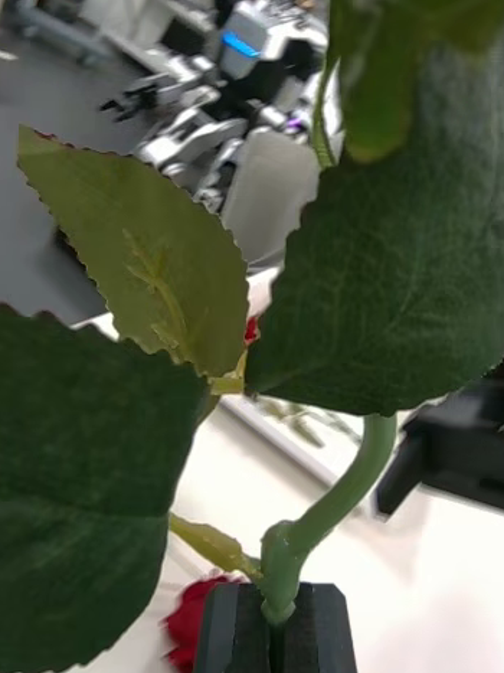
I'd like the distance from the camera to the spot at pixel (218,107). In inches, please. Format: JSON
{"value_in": 88.7}

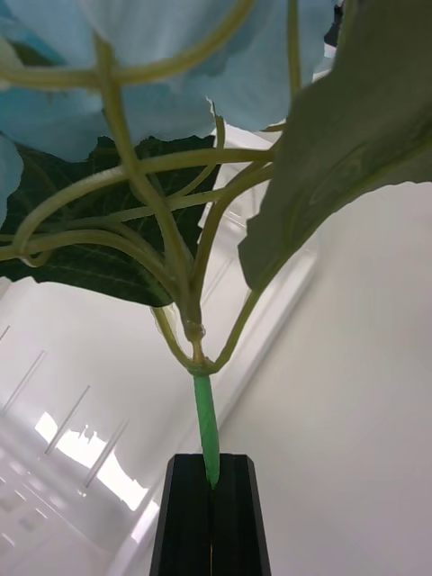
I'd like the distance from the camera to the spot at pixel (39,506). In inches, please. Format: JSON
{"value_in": 12.0}

